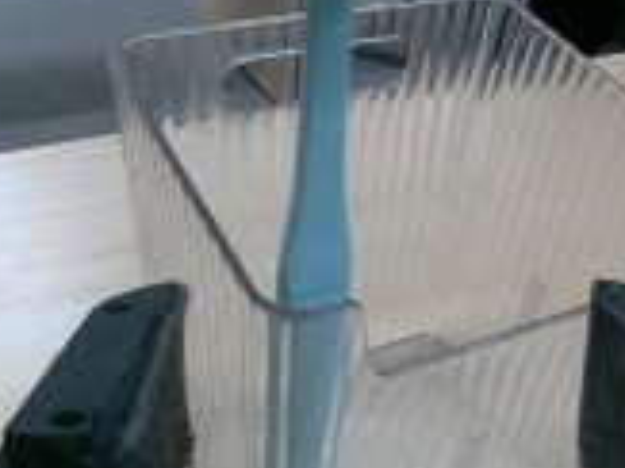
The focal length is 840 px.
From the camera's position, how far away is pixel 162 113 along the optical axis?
0.201m

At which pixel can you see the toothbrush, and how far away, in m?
[324, 113], 0.112 m

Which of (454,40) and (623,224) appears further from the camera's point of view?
(454,40)

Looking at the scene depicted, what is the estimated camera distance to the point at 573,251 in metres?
0.219

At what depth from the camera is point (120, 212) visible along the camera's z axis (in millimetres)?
340

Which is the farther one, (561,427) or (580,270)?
(580,270)

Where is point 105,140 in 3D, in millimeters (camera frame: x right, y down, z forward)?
(-96, -43, 390)

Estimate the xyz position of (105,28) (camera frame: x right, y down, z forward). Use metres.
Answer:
(-0.552, -0.545, 2.267)

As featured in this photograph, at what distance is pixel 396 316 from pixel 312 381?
0.469ft

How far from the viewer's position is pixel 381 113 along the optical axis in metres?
0.231

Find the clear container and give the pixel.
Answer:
[431,301]

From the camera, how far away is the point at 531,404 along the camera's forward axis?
0.597 ft

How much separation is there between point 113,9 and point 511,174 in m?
2.320

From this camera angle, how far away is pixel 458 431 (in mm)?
174

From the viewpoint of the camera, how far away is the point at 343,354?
140mm

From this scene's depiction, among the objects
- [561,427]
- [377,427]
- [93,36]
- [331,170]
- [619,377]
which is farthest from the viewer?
[93,36]

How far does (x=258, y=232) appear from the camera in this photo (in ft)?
0.762
